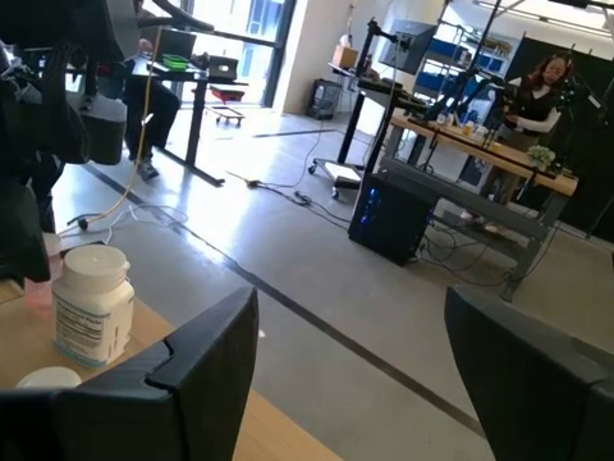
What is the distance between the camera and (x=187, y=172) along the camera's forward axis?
314.6 cm

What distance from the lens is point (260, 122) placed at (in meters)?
4.865

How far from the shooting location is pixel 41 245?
0.295 metres

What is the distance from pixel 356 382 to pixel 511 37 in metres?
3.538

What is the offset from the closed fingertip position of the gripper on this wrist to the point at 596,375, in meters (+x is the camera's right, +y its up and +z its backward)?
(0.029, -0.003, 0.049)

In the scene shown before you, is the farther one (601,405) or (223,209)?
(223,209)

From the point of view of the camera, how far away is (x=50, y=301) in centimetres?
35.6

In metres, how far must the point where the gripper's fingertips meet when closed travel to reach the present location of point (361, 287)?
2.314

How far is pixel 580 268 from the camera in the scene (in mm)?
3463

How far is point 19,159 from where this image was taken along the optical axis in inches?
10.56

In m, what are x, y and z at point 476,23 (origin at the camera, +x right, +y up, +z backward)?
(1.637, 1.993, -3.915)

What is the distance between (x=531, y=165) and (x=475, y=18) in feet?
7.059

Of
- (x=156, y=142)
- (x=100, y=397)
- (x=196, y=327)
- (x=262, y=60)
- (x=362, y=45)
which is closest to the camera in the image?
(x=100, y=397)

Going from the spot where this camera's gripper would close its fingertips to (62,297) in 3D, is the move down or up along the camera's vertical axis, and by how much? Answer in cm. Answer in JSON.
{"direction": "down", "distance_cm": 2.8}

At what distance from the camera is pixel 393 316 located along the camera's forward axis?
2209 mm

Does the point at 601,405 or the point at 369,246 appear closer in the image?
the point at 601,405

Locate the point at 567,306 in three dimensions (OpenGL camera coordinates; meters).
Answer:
(1.790, -0.523, -2.772)

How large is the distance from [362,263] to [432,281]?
0.479m

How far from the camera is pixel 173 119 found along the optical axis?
10.013 ft

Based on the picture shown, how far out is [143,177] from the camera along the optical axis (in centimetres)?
289.2

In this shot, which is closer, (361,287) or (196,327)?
(196,327)

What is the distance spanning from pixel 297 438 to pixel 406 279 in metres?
2.376

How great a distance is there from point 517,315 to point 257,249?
2400 mm

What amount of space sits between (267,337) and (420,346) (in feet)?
2.538

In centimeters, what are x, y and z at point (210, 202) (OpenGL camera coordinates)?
(-64.7, 18.6, -281.2)

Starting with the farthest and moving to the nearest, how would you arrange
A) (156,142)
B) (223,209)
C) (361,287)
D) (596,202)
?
1. (596,202)
2. (156,142)
3. (223,209)
4. (361,287)

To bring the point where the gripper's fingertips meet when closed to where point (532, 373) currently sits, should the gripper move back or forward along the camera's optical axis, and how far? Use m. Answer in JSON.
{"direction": "back", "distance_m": 0.040}
